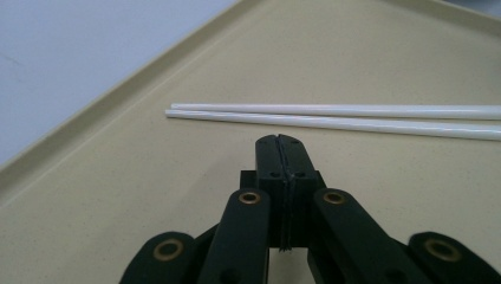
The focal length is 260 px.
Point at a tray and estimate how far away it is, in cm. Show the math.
Pixel: (128, 178)
Endpoints: (39, 141), (488, 141)
Size in the image = 488 - 39 = 449 px
True size ≈ 23.1 cm
Depth = focal length · true size / size in the image = 260 · 23.1 / 449 = 13.4 cm
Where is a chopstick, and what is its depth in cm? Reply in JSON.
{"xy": [487, 113], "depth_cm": 13.6}
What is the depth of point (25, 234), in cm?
11.6
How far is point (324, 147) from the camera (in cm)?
13.4
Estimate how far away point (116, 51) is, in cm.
18.4
